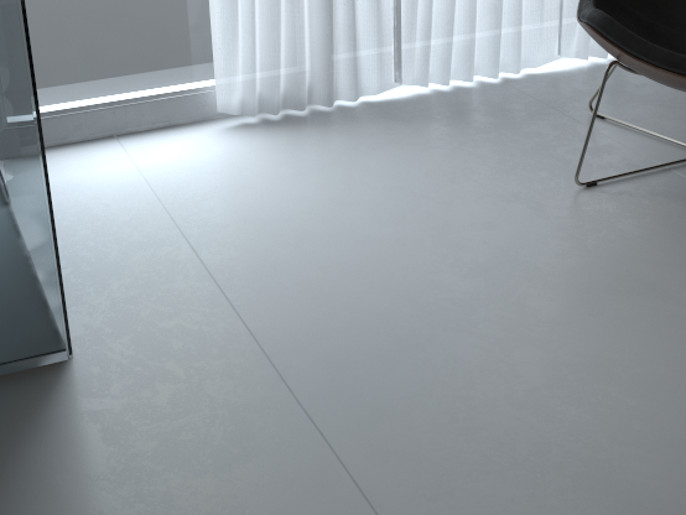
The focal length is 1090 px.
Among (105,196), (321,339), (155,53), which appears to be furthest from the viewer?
(155,53)

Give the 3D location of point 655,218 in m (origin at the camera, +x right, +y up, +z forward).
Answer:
(0.75, 0.10, 2.69)

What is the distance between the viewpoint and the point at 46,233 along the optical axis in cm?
205

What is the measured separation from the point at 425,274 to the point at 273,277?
0.34 metres

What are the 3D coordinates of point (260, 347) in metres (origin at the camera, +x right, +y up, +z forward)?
(-0.17, -0.18, 2.21)

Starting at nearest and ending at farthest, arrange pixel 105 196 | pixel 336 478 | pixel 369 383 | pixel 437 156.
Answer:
pixel 336 478 < pixel 369 383 < pixel 105 196 < pixel 437 156

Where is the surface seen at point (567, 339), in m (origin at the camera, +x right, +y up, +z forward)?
(0.44, -0.16, 2.21)

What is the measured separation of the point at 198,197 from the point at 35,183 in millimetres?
889

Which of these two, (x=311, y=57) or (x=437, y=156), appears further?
(x=311, y=57)

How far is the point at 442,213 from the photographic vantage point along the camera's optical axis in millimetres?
2745

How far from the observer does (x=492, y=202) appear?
2.80 meters

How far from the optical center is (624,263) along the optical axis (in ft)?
8.18

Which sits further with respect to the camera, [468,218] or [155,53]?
[155,53]

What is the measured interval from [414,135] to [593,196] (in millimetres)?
625

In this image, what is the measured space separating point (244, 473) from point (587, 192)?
4.48 ft

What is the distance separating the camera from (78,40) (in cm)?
317

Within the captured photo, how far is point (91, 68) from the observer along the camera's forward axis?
3.22m

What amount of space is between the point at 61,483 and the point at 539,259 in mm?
1199

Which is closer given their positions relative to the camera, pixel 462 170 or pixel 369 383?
pixel 369 383

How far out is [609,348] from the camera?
2.18 meters

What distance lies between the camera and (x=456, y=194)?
284cm

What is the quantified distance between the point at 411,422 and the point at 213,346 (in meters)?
0.46

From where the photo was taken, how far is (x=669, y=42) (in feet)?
9.61
